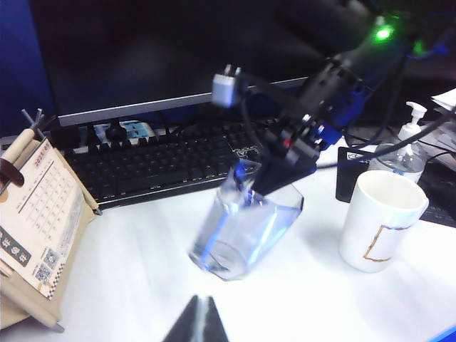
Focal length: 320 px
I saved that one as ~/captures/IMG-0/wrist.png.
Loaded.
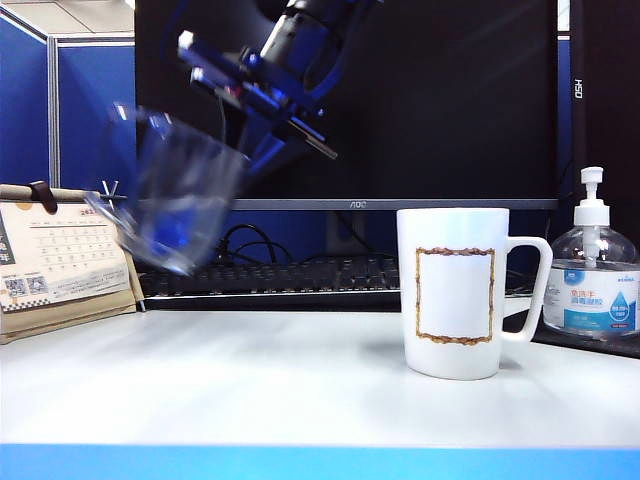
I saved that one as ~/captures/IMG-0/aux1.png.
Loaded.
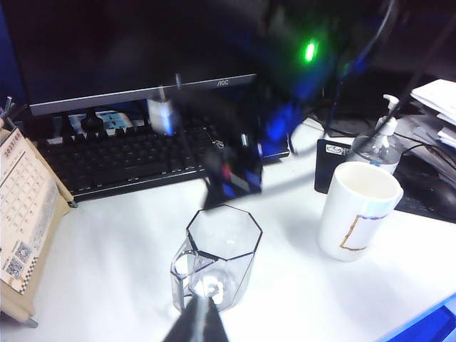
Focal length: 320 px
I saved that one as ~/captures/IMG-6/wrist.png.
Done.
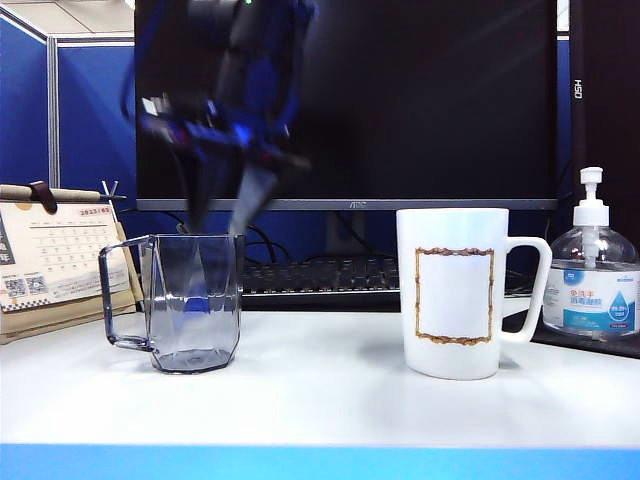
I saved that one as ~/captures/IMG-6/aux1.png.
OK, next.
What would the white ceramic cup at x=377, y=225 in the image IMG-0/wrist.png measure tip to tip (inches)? 5.5 inches
